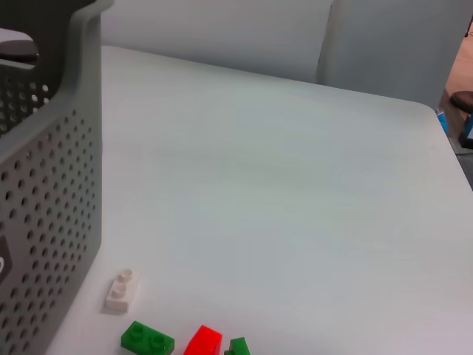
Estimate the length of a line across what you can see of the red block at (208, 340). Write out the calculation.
Physical size ≈ 1.9 cm
Opposite edges: (191, 340), (221, 340)
Size in the image = 221 - 191 = 30 px
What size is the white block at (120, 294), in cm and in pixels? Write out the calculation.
Physical size ≈ 3.0 cm
Opposite edges: (114, 309), (131, 271)
Size in the image = √((131 - 114)² + (309 - 271)²) = 42 px
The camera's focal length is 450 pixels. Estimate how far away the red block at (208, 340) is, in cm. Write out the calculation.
Depth = focal length × physical size / size in the image = 450 × 1.9 / 30 = 28.5 cm
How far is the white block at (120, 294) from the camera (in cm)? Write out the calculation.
Depth = focal length × physical size / size in the image = 450 × 3.0 / 42 = 32.1 cm
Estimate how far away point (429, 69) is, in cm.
78.2
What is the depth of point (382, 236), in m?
0.423
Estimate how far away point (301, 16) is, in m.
0.736
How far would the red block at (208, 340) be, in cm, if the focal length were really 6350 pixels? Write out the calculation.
Depth = focal length × physical size / size in the image = 6350 × 1.9 / 30 = 402.2 cm
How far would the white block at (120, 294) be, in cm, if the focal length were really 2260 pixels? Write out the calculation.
Depth = focal length × physical size / size in the image = 2260 × 3.0 / 42 = 161.4 cm
